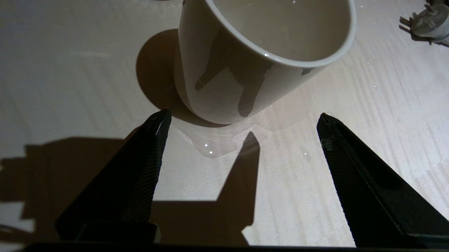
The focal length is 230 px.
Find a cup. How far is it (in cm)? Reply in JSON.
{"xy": [259, 60], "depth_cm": 8.6}
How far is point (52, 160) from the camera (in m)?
0.145
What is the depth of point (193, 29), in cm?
9.7
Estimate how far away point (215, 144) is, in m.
0.183
